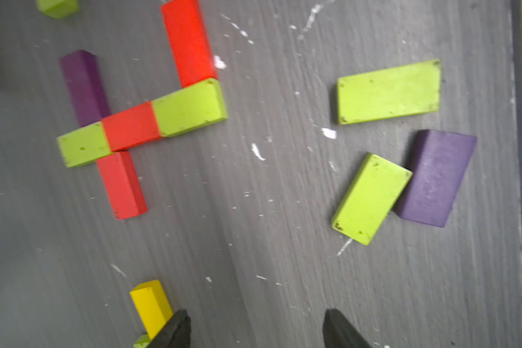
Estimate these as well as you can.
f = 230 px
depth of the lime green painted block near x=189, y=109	18.8 centimetres.
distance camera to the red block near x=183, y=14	17.5 centimetres.
